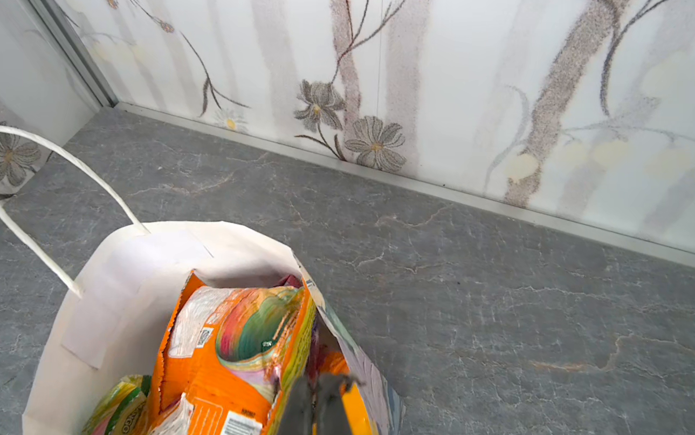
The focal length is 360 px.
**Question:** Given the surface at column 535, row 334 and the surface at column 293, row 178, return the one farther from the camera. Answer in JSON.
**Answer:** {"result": "surface at column 293, row 178"}

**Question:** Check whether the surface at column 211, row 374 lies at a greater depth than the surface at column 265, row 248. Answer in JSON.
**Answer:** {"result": false}

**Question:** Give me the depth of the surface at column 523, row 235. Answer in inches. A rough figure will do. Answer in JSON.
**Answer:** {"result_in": 20}

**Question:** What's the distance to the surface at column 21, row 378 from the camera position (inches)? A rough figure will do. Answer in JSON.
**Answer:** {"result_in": 17}

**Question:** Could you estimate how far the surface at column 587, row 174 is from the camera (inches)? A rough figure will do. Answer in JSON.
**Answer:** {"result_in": 19}

